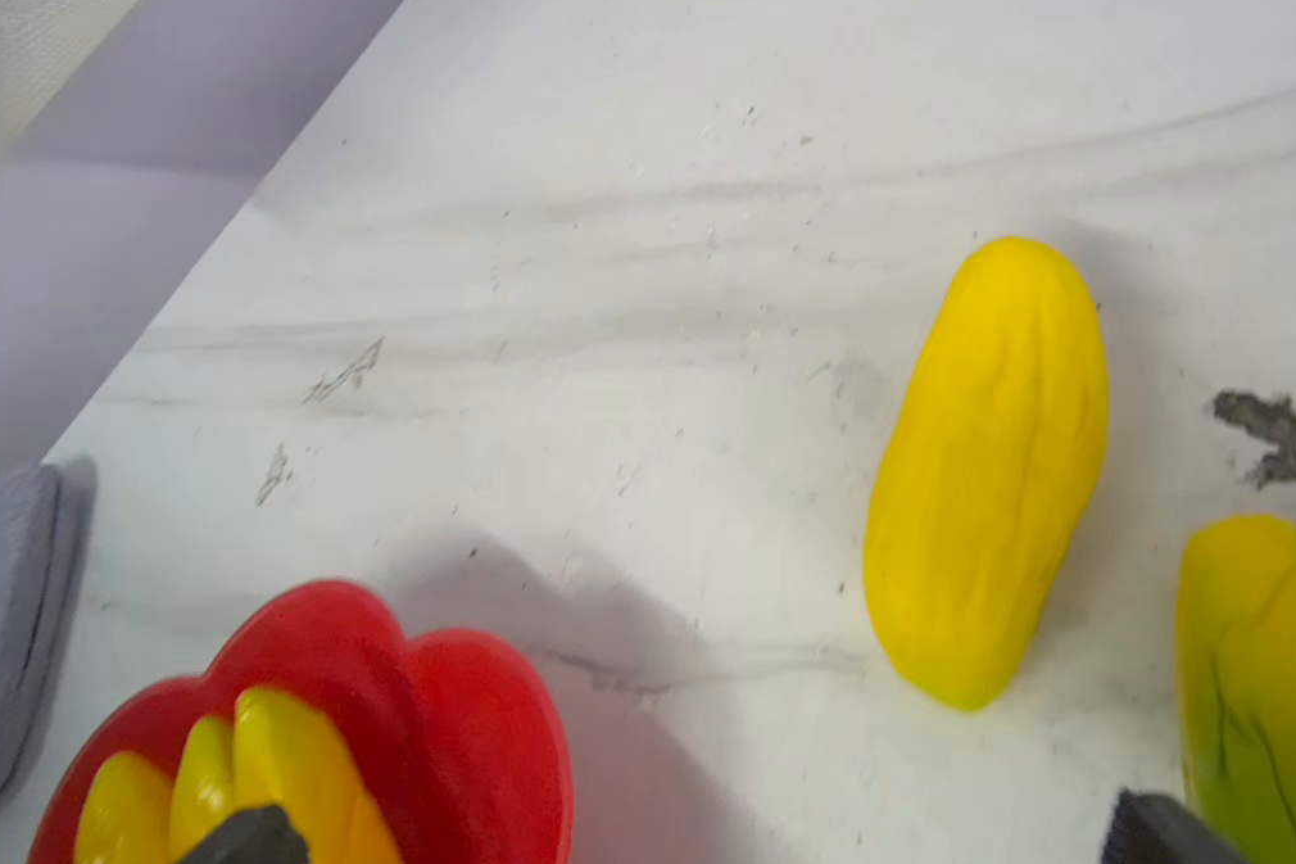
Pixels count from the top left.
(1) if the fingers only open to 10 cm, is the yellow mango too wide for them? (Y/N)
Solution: N
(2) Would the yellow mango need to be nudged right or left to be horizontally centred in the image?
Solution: Left
